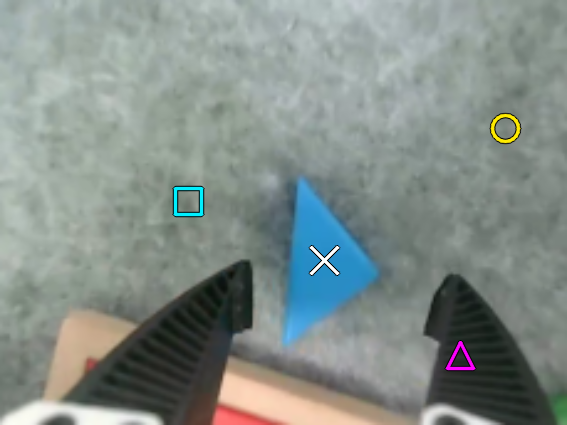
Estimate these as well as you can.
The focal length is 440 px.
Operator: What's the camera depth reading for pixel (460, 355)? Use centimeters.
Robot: 9.1
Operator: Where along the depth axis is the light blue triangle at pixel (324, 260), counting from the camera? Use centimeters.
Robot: 12.3
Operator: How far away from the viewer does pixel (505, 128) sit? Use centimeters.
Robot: 12.3
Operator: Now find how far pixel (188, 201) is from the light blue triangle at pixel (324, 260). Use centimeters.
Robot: 4.3
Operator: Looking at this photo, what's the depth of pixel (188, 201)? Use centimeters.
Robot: 13.0
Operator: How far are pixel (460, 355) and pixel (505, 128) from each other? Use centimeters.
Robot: 6.6
